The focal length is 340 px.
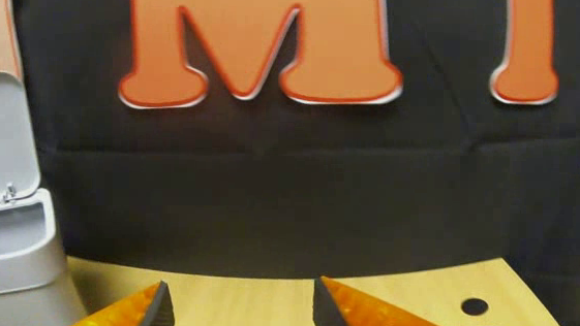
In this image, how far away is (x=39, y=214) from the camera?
0.418 metres

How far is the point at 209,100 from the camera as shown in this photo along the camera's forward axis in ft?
1.505

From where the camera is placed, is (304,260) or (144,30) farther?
(304,260)

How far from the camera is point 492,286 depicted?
0.591 m

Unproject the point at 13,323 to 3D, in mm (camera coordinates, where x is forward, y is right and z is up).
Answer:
(245, -298, -214)

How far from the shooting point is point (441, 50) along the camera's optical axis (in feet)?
1.435

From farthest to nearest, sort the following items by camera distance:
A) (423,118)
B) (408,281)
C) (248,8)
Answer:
1. (408,281)
2. (423,118)
3. (248,8)

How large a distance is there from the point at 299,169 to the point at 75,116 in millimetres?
370

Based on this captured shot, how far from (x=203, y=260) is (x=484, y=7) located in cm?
68.7

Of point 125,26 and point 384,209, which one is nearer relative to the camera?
point 125,26

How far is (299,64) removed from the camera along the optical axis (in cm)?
43.8

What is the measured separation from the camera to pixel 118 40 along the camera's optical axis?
413 millimetres

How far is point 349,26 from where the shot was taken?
0.417 meters

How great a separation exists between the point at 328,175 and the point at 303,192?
0.162ft

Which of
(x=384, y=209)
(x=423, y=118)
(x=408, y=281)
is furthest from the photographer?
(x=408, y=281)

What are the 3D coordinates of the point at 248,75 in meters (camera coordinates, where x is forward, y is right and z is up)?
(0.442, -0.052, 0.134)

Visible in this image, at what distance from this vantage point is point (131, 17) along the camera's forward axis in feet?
1.303

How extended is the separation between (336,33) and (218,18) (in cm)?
15.6

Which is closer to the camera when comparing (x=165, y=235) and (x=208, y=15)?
(x=208, y=15)

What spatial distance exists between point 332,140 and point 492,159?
0.297 m

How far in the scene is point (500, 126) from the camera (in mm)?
493

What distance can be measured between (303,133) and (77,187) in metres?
0.408

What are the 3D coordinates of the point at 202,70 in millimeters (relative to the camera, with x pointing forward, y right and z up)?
(437, -115, 144)
